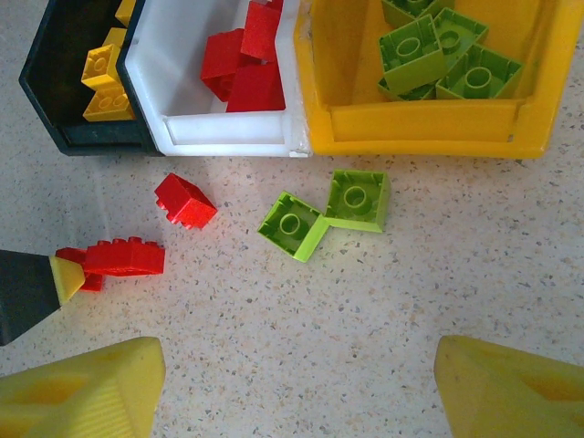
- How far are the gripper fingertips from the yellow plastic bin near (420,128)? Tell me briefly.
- 139 millimeters from the fingertips.
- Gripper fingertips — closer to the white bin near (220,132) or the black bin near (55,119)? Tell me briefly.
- Looks like the white bin.
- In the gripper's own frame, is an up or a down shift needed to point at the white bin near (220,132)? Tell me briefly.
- It's up.
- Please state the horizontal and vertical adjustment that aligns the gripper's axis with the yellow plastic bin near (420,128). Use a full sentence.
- It's 64 millimeters right and 35 millimeters up in the gripper's frame.
